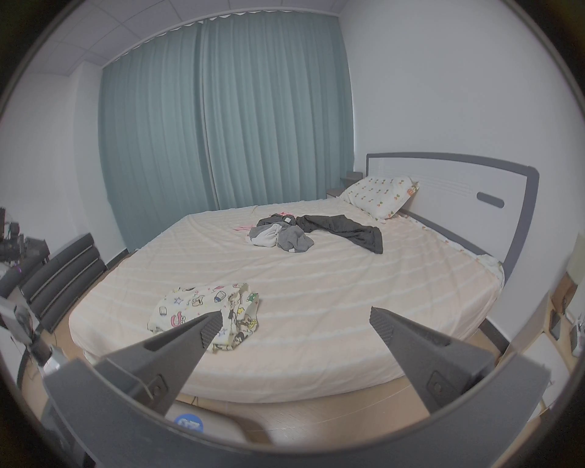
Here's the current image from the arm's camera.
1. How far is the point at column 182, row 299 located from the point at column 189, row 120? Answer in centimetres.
Roughly 187.1 centimeters.
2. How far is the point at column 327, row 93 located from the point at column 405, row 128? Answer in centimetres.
Roughly 107.7 centimeters.
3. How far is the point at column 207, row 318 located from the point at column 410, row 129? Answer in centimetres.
Roughly 141.0 centimeters.
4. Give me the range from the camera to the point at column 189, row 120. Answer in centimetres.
Roughly 129.0 centimeters.
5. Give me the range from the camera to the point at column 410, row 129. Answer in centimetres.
Roughly 82.6 centimeters.
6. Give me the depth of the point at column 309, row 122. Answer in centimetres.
Roughly 152.6 centimeters.
